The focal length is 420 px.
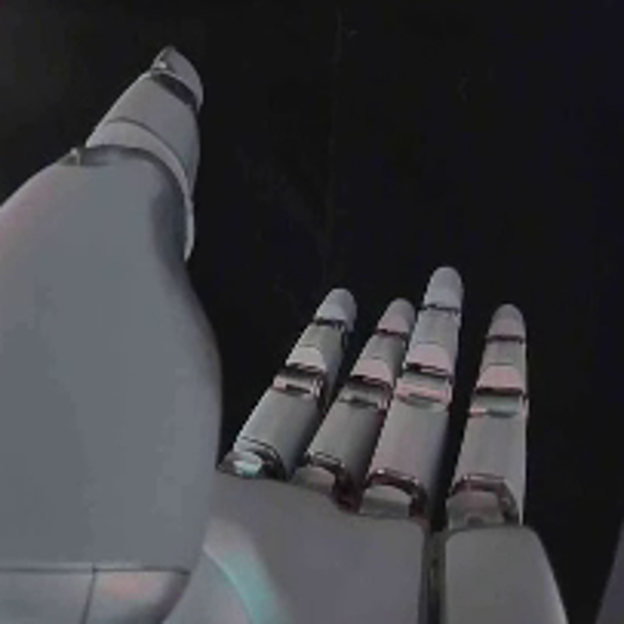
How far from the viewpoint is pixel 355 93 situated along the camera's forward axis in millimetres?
560

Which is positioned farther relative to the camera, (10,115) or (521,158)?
(10,115)

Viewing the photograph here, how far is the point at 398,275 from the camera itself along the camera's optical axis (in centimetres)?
55.1

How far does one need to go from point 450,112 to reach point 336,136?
0.16m

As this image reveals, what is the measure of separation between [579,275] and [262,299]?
42.8 centimetres

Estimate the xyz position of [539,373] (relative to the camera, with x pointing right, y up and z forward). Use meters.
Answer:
(0.290, -0.068, 0.507)

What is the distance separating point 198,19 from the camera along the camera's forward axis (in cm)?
61.9

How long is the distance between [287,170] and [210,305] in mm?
197

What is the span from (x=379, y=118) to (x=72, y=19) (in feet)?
2.20

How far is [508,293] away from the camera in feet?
1.70

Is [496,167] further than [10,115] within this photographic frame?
No

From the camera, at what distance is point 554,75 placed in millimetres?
494

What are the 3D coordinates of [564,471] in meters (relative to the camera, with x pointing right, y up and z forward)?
(0.329, -0.169, 0.494)

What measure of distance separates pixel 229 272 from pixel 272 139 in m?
0.17

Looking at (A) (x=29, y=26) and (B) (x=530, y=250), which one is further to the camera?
(A) (x=29, y=26)

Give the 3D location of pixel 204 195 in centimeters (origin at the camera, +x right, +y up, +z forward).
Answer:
(-16.4, 14.4, 61.9)

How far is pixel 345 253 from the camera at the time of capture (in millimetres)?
567

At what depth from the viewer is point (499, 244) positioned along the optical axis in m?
0.52

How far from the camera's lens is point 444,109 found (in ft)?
1.75

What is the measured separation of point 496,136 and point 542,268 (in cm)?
14.7

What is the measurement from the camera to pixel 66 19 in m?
0.70
